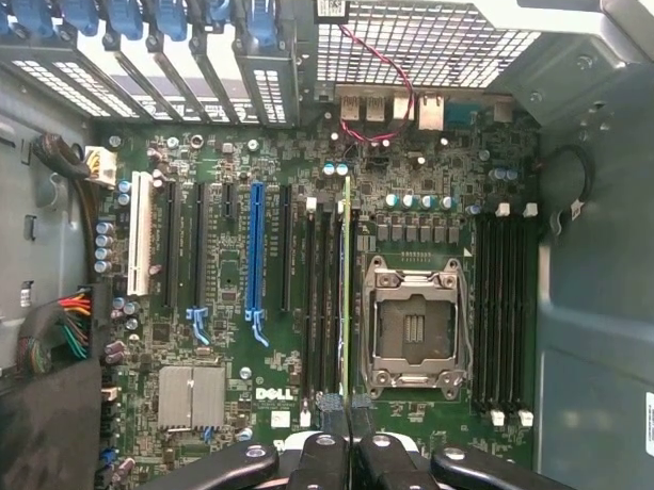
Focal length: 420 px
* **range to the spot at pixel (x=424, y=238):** 30.5 cm
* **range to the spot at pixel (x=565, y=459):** 27.0 cm
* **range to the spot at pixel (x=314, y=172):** 30.7 cm
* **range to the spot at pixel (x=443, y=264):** 30.8 cm
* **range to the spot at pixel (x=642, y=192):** 21.4 cm
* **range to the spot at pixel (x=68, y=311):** 26.0 cm
